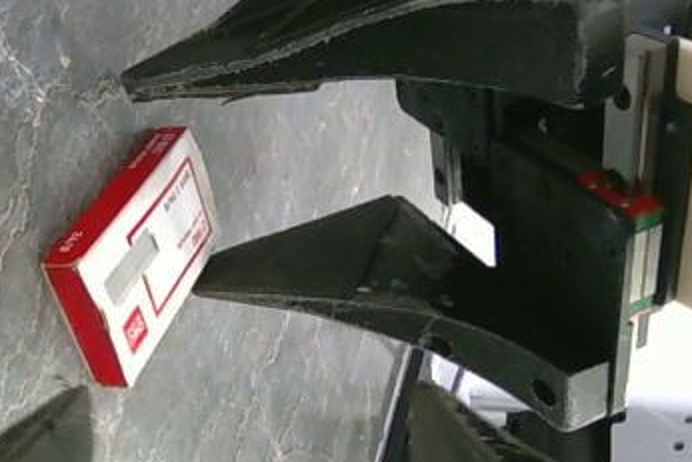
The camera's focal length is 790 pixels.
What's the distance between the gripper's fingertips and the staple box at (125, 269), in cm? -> 6.2 cm
